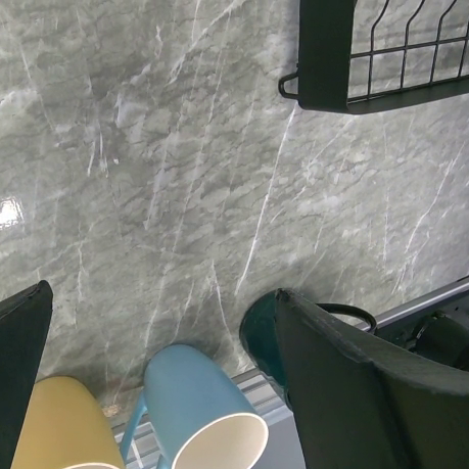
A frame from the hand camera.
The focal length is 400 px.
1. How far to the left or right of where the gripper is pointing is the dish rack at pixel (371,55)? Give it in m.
0.157 m right
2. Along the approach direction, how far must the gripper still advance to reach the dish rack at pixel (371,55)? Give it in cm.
24.1 cm
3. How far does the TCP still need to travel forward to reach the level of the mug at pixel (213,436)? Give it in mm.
10 mm
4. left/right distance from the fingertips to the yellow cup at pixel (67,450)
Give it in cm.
6.7 cm left
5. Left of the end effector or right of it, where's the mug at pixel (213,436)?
right
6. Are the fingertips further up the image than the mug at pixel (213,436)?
yes
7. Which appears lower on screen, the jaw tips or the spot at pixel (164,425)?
the spot at pixel (164,425)
